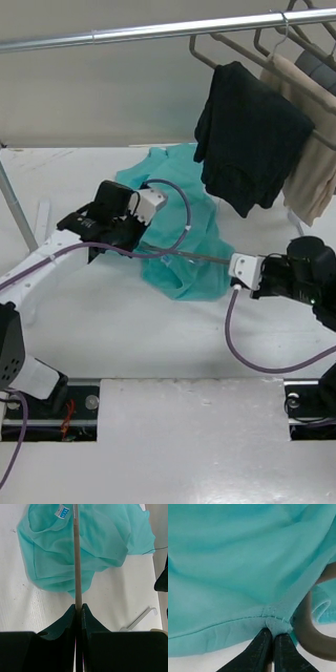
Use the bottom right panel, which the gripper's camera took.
<question>Which one's further back, the point at (x=323, y=525) or the point at (x=170, y=668)? Answer in JSON.</question>
<answer>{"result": "point at (x=170, y=668)"}</answer>
<question>Along the viewing direction, how far away is the point at (x=285, y=542)? (in cm) Answer in JSON.</question>
<answer>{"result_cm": 22.5}</answer>
<question>Give the 3D distance separating the point at (x=332, y=621) and the point at (x=285, y=542). (in cm) Answer in JSON.</question>
<answer>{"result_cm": 8.6}</answer>
<question>Does the point at (x=332, y=621) sit beyond the 47cm mark from the camera? Answer in JSON.</question>
<answer>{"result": false}</answer>
<question>Taking depth into account, what's the distance between the point at (x=281, y=526) and the point at (x=170, y=668)? (in cm) Answer in JSON.</question>
<answer>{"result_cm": 18.5}</answer>
<question>Could you estimate how far the point at (x=281, y=526) is from the camera? (in cm) Answer in JSON.</question>
<answer>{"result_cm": 22.9}</answer>
